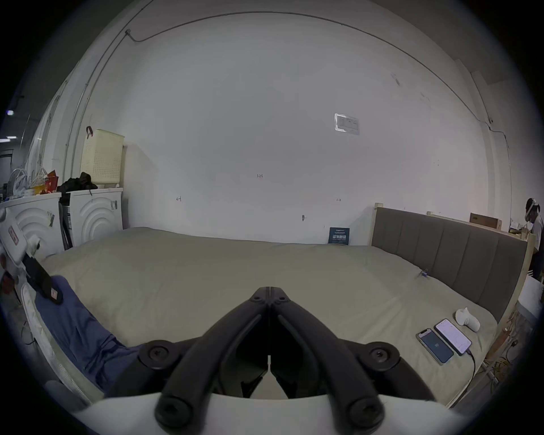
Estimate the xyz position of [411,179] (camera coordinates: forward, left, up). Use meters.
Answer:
(1.137, -1.338, 0.367)

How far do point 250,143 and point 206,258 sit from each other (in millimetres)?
840

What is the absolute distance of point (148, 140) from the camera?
3.477 feet

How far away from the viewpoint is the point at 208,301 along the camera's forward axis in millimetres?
423

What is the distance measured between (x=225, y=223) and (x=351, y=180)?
1018 millimetres

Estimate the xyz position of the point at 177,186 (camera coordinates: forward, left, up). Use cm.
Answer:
(112.3, 74.8, 24.7)

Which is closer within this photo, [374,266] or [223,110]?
[374,266]

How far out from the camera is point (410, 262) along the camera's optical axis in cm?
65.1

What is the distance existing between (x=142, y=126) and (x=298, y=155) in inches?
57.89

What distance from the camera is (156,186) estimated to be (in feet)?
3.67

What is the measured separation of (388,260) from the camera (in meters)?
0.74

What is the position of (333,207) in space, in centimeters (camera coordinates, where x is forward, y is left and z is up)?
(116.4, -46.7, 7.8)

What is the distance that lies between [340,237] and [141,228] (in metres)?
1.65

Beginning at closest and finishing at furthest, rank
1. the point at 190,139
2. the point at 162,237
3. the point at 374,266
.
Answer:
the point at 374,266
the point at 162,237
the point at 190,139

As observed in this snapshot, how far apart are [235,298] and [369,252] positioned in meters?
0.86

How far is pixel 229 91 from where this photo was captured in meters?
1.02

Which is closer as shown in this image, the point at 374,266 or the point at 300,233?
the point at 374,266

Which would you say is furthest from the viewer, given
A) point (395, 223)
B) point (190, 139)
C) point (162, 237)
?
point (190, 139)

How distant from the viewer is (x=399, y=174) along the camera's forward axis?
3.711ft

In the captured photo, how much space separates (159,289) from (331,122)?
1452 millimetres

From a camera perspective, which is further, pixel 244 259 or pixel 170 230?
pixel 170 230

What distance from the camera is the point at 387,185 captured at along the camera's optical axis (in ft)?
3.75

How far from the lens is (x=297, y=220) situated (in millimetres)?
1172
